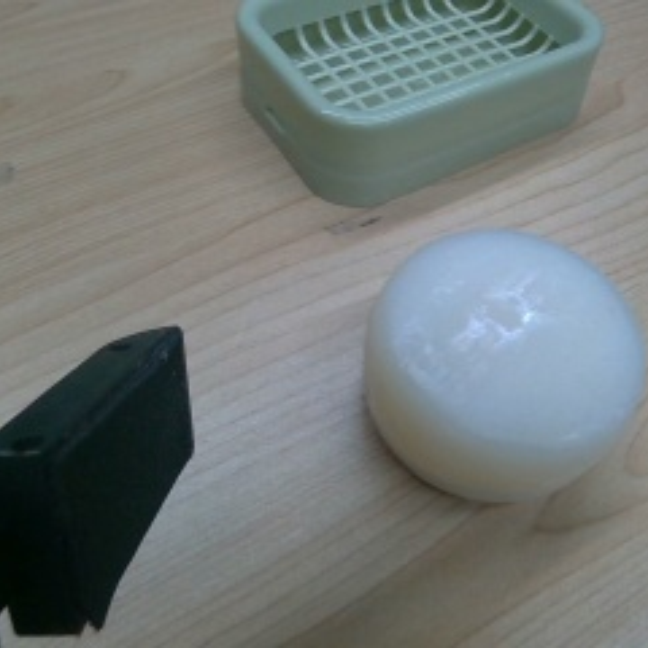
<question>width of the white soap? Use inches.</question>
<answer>2.6 inches</answer>
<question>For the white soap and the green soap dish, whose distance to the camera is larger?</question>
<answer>The green soap dish</answer>
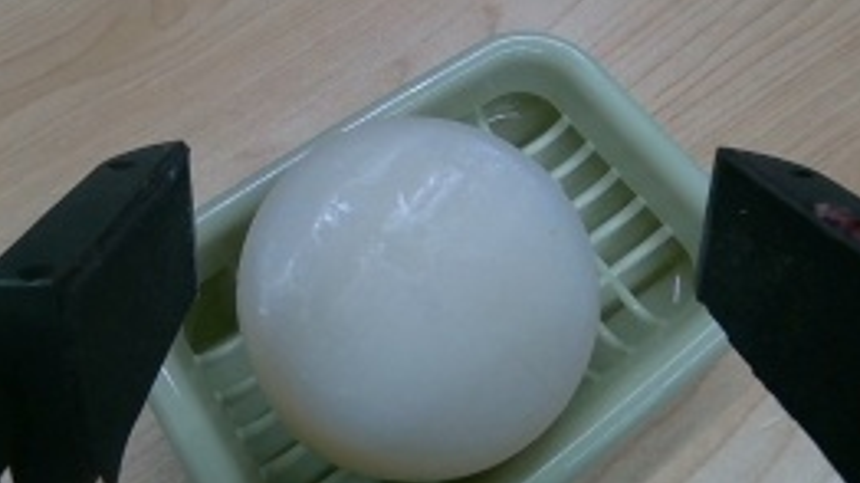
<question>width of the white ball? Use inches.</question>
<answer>2.5 inches</answer>
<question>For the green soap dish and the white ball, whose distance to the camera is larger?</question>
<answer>The green soap dish</answer>
